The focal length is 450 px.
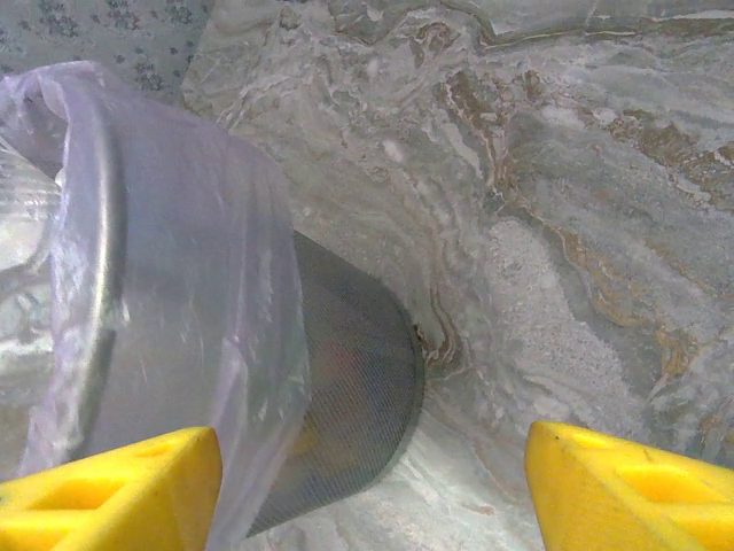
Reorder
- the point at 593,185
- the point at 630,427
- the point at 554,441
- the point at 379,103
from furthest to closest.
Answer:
1. the point at 379,103
2. the point at 593,185
3. the point at 630,427
4. the point at 554,441

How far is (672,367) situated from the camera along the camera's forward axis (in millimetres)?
286

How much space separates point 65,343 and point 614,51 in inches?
16.11

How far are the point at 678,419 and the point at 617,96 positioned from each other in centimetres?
23.6

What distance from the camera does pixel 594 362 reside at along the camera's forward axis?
1.017ft

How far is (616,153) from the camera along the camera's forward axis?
332 millimetres

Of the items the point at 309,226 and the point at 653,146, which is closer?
the point at 653,146

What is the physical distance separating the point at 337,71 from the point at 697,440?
18.70 inches

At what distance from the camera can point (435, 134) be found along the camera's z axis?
0.422 metres

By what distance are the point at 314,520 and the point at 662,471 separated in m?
0.391

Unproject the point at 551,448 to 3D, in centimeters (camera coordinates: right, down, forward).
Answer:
(3.3, 3.2, 8.2)

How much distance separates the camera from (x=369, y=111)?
47.2cm

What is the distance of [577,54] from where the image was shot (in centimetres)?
36.5

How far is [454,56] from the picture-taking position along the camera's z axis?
16.89 inches

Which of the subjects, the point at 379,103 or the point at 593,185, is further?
the point at 379,103

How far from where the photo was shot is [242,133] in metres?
0.581

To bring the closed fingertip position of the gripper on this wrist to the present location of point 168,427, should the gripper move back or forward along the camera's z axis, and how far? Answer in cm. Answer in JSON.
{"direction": "forward", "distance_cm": 6.2}

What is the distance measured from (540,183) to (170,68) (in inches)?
25.03

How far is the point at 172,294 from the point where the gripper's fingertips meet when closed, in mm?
101

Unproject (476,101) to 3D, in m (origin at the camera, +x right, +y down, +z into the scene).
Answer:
(0.098, -0.159, 0.406)

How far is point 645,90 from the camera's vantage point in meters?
0.331

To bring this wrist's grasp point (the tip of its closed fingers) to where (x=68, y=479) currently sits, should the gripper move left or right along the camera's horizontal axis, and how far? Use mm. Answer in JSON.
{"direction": "left", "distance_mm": 48}

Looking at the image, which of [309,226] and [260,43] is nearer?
[309,226]

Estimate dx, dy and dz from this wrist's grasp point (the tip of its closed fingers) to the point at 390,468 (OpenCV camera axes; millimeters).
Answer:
(17, 124, 276)

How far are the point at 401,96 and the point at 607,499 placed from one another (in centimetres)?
44.4

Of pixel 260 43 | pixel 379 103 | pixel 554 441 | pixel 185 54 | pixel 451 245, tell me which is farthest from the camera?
pixel 185 54

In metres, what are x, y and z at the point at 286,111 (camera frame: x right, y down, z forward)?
(-0.100, -0.200, 0.544)
